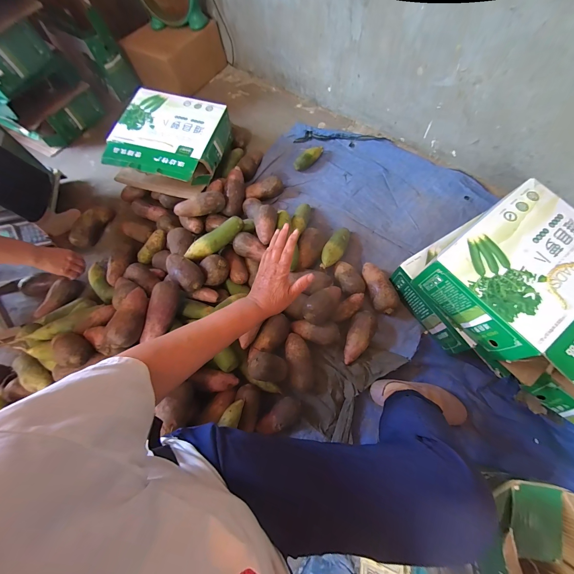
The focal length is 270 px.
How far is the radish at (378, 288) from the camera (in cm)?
82.7
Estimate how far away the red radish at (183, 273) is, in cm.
78.1
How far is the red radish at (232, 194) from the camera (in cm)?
98.5
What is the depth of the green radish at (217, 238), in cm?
84.0
